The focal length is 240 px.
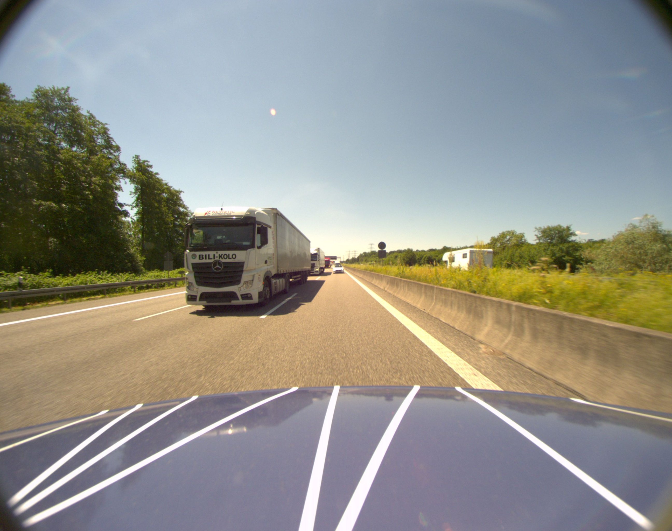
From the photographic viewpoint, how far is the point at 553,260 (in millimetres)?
38172

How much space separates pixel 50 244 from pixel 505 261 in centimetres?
3639

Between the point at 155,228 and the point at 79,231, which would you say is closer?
the point at 79,231

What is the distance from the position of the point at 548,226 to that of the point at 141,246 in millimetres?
65510

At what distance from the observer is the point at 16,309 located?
11.4 m

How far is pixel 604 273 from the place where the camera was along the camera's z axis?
25.2 metres

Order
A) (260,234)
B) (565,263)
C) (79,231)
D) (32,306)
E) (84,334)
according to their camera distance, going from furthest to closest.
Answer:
(565,263) > (79,231) > (32,306) > (260,234) > (84,334)

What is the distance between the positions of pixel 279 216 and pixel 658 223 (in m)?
36.7

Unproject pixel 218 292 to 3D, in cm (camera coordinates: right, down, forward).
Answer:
(-395, 80, 786)

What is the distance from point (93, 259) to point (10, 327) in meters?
17.1

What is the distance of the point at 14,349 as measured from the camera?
5.12m

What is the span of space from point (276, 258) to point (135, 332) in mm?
5535

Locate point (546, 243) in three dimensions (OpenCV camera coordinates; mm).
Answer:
(36005, -4325, 40580)

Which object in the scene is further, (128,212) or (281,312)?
(128,212)

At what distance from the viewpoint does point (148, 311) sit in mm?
9163

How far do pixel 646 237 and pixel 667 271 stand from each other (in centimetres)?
418

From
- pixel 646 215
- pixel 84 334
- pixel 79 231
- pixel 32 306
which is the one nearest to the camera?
pixel 84 334

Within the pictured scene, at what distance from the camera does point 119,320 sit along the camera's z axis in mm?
7781

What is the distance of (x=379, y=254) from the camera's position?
22.0m

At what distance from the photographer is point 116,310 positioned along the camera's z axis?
961 centimetres

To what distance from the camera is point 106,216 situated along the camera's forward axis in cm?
2231

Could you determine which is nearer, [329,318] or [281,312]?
[329,318]

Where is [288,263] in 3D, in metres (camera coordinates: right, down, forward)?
(-2.67, -0.24, 12.98)
